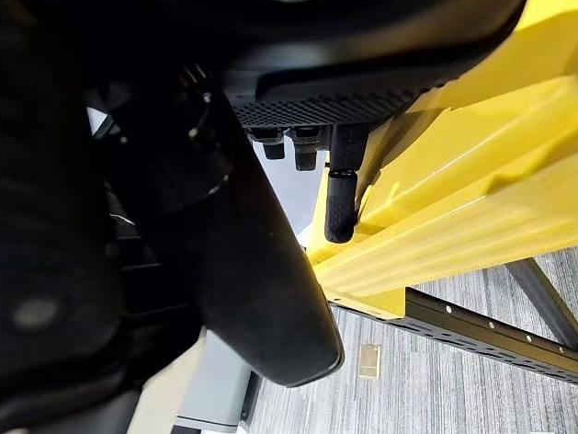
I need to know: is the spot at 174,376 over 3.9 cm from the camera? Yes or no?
Yes.
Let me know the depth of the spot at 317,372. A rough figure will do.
It's about 9 cm away.
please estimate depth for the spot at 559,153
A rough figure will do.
About 8 cm from the camera.
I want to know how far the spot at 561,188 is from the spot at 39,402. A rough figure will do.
I'd say 14 cm.
